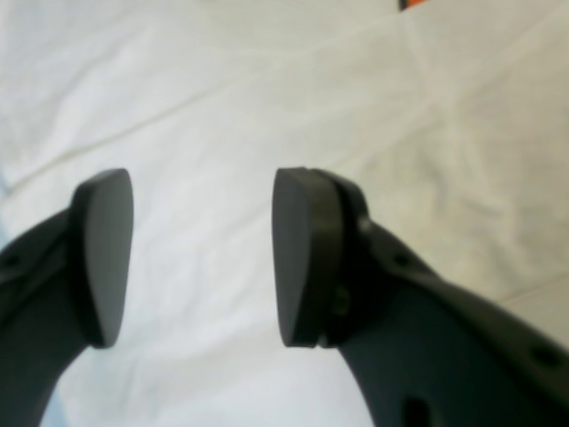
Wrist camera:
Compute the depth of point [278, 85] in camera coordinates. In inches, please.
9.0 in
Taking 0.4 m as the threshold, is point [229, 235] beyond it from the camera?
No
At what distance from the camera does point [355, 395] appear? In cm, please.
22.3 cm
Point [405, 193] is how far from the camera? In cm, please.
22.5 cm
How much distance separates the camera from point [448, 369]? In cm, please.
7.1 cm
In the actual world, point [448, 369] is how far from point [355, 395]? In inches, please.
6.6 in
